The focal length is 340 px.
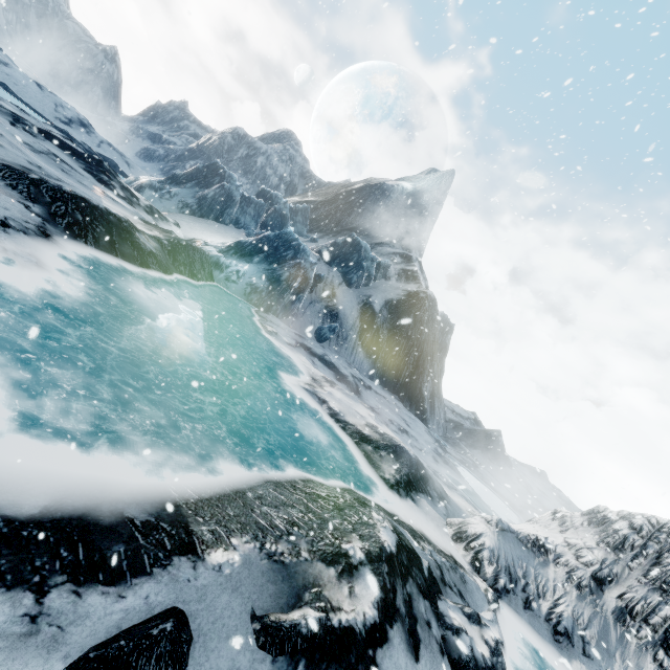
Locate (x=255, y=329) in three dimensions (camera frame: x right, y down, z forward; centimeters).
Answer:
(-395, -29, 1675)

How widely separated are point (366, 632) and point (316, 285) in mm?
26136

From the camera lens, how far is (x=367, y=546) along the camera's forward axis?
15.1 ft

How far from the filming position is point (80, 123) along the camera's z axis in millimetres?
42625

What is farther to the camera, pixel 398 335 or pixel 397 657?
pixel 398 335

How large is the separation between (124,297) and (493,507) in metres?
21.6

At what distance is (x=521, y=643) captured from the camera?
7270mm

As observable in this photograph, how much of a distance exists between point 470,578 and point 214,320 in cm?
1176

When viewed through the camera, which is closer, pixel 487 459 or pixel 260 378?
pixel 260 378

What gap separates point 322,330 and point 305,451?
17776 millimetres

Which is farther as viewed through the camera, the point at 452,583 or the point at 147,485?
the point at 452,583

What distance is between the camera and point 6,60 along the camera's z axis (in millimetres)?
38500

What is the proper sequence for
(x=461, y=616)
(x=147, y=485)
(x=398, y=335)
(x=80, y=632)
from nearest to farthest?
(x=80, y=632) < (x=147, y=485) < (x=461, y=616) < (x=398, y=335)

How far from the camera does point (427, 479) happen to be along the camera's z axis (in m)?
11.5

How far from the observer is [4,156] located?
10.5m

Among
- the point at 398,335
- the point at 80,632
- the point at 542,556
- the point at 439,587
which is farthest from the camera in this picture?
the point at 398,335

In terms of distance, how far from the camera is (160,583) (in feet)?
9.60

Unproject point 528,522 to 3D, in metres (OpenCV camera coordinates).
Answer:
(7.19, 7.00, 12.48)

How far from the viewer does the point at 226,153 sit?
72.6m

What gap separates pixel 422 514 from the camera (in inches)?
376

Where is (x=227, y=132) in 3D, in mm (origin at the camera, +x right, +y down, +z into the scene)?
(-23943, -45200, 74750)

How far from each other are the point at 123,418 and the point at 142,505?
1.89m

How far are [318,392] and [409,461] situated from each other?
416 cm
